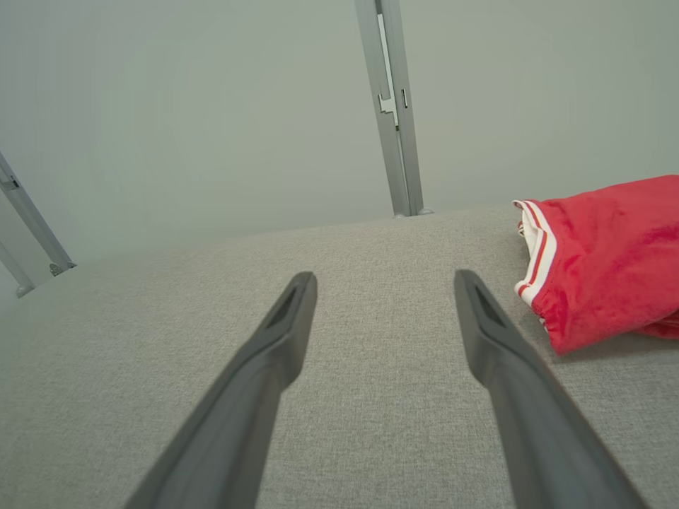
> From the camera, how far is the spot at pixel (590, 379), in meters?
0.195 m
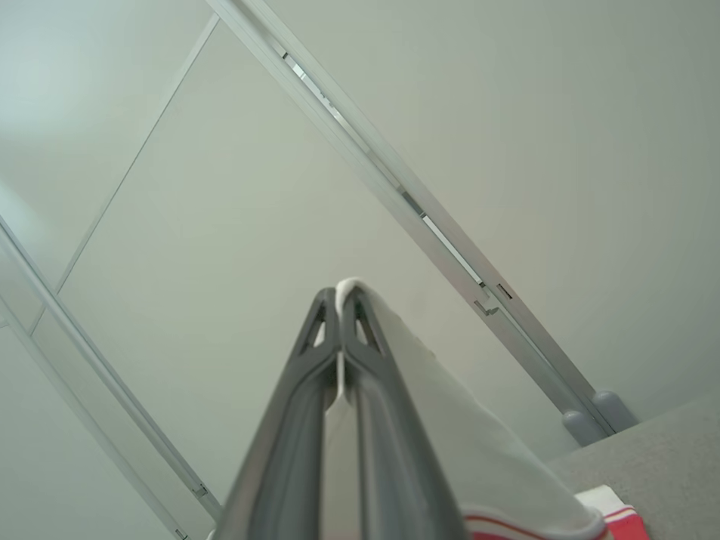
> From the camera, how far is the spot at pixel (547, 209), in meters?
0.511 m
